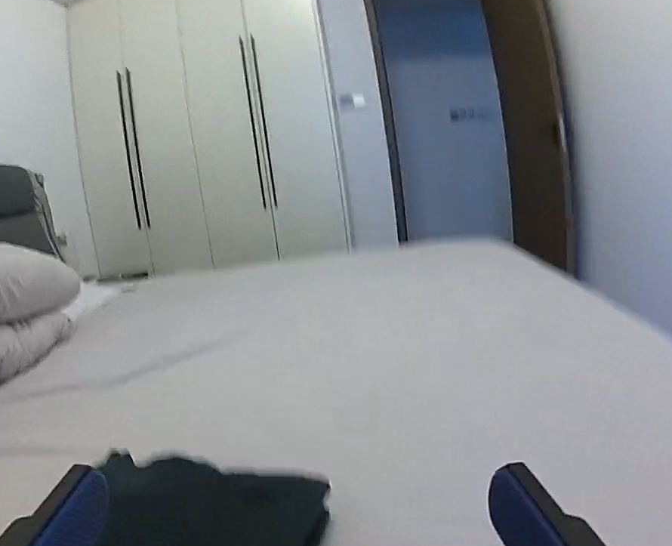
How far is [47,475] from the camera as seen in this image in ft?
1.478

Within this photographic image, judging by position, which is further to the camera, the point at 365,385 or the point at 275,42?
the point at 275,42

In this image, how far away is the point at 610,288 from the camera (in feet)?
6.871

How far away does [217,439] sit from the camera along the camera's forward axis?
1.674ft

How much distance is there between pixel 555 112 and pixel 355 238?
61.54 inches

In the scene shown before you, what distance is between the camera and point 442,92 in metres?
3.531

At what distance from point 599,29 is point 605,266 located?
3.926ft

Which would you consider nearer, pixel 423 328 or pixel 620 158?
pixel 423 328

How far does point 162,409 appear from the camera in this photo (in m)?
0.610

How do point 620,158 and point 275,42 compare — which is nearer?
point 620,158

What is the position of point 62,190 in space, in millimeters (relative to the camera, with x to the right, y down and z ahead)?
(-1687, -564, 2526)

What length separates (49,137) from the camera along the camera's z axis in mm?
2428

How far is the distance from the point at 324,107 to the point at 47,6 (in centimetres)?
206.7

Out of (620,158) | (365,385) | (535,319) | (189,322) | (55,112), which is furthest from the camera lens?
(55,112)

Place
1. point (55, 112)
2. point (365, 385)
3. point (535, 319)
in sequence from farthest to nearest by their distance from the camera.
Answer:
point (55, 112)
point (535, 319)
point (365, 385)

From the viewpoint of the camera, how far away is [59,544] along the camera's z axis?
0.072 m

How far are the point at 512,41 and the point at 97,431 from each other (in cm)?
314.3

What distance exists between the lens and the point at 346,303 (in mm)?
1041

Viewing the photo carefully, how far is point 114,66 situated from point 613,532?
3.251m

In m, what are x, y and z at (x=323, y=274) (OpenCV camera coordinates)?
(-0.038, 0.005, 1.420)

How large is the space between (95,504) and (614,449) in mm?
439

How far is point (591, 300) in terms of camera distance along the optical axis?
0.816 meters

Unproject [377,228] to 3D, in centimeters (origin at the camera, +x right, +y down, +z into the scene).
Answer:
(29.0, -31.5, 326.6)
